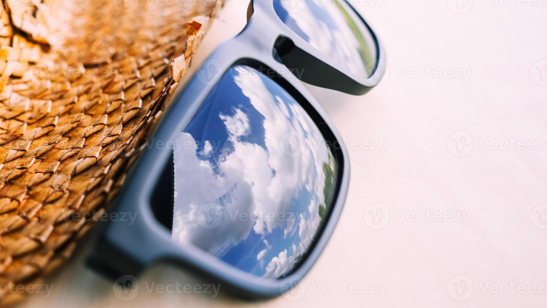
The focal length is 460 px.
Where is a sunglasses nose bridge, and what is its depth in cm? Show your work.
Position in the image: (260, 33)
Edge pixels: (255, 10), (266, 54)
Apparent size = √((266 − 255)² + (54 − 10)²) = 45 px
Real size ≈ 1.3 cm
Distance from the camera = focal length × real size / apparent size = 460 × 1.3 / 45 = 13.3 cm
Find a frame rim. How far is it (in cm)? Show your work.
Position in the image: (141, 181)
Edge pixels: (137, 273), (277, 35)
Apparent size = √((277 − 137)² + (273 − 35)²) = 276 px
Real size ≈ 5.8 cm
Distance from the camera = focal length × real size / apparent size = 460 × 5.8 / 276 = 9.7 cm
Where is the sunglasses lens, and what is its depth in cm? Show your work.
Position in the image: (251, 175)
Edge pixels: (243, 65), (259, 276)
Apparent size = √((259 − 243)² + (276 − 65)²) = 212 px
Real size ≈ 5.1 cm
Distance from the camera = focal length × real size / apparent size = 460 × 5.1 / 212 = 11.1 cm
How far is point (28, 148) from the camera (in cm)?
10.7
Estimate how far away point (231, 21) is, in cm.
18.4
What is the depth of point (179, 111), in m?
0.10
